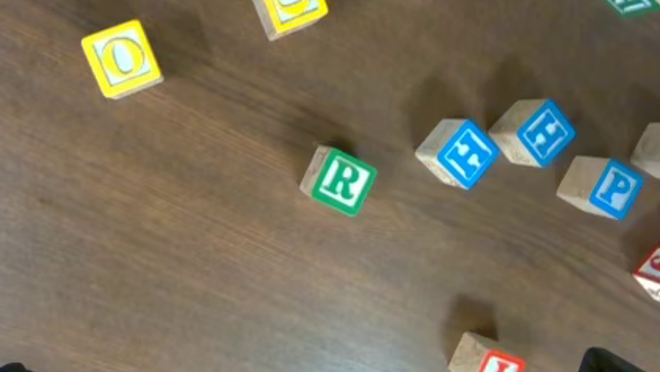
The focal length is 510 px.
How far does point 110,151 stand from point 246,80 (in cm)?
8.8

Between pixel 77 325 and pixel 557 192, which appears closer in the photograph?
pixel 77 325

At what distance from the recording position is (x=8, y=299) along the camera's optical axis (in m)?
0.277

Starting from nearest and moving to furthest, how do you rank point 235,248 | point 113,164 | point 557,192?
point 113,164
point 235,248
point 557,192

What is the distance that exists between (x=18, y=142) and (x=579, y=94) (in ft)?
1.146

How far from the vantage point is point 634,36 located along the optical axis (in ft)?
1.175

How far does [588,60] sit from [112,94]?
0.300 m

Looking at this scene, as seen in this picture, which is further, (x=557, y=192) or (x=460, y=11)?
(x=557, y=192)

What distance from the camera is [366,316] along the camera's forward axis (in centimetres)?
33.5

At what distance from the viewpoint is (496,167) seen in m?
0.345

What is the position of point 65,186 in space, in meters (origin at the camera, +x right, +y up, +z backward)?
(-0.150, 0.000, -0.278)

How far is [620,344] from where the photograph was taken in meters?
0.391

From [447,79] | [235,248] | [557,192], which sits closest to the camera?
[235,248]

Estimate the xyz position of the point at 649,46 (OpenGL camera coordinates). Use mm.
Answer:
(215, 94, -362)

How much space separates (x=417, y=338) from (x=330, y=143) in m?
0.146

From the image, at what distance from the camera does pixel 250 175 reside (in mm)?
304

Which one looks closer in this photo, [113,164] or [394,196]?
[113,164]

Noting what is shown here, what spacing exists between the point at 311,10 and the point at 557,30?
0.172 meters

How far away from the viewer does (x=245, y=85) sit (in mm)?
297

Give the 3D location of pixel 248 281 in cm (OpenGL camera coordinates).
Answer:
(-5.1, -6.0, -31.2)

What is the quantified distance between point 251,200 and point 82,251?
103 mm

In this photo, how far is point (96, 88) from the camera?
276 millimetres

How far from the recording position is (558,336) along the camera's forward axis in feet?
1.233
